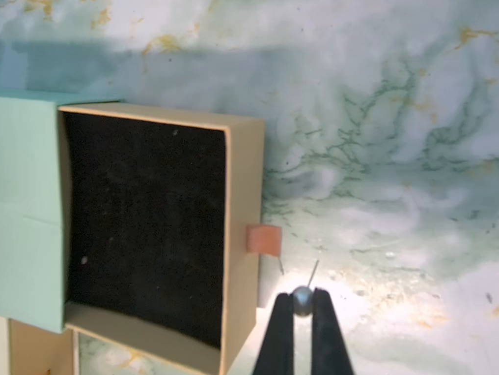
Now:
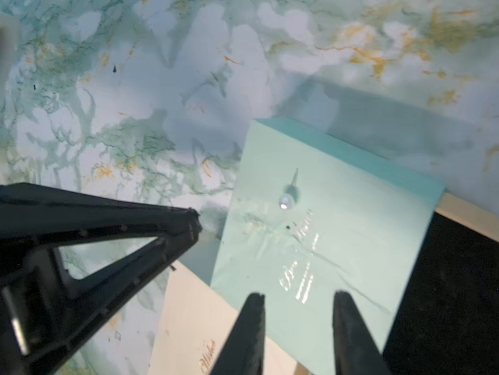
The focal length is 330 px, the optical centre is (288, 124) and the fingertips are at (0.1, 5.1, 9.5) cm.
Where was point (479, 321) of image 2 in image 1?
[142, 201]
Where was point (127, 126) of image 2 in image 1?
out of view
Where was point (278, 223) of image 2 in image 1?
out of view
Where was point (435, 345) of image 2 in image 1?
[122, 241]
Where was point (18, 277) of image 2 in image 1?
out of view
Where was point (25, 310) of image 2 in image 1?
out of view
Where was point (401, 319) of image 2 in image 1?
[91, 229]
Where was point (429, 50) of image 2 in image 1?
out of view
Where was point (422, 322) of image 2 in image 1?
[109, 225]
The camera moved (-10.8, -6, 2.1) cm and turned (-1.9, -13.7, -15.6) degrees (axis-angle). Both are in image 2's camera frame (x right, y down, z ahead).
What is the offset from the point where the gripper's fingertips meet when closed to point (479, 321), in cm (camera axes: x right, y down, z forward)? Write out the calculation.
Same point in image 1: (142, 201)
Lens distortion: small
Without the rotation = (142, 201) rotated by (1.9, 13.7, 15.6) degrees = (216, 156)
Disparity in x = 216 - 479 = -263 px
Pixels from centre = 216 - 288 = -72 px
Depth = (focal length * move right - pixels from centre * move ahead) / disparity = (330 * (-10.8) - (-72) * 2.1) / (-263) = (-3564 - (-151.2)) / (-263) = -3412.8 / (-263) = 13.0 cm
Right of the camera ~ 7.5 cm
Down from the camera ~ 7.3 cm
From the fingertips = (right, down, depth) - fingertips = (7.5, 7.3, 13.0) - (0.1, 5.1, 9.5) = (7.4, 2.2, 3.5) cm
If I closed now, would that point be between the fingertips? no
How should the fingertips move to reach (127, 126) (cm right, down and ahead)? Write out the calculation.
Same point in image 1: out of view, so can't triangulate
Estimated depth ~ 27.6 cm
Right of the camera = (x - centre x) * depth / focal length = (127 - 288) * 27.6 / 330 = -13.5 cm
Down from the camera = (y - centre y) * depth / focal length = (126 - 124) * 27.6 / 330 = 0.2 cm
From the fingertips = (right, down, depth) - fingertips = (-13.5, 0.2, 27.6) - (0.1, 5.1, 9.5) = (-13.6, -4.9, 18.1) cm
If I closed now, would that point be between the fingertips? no
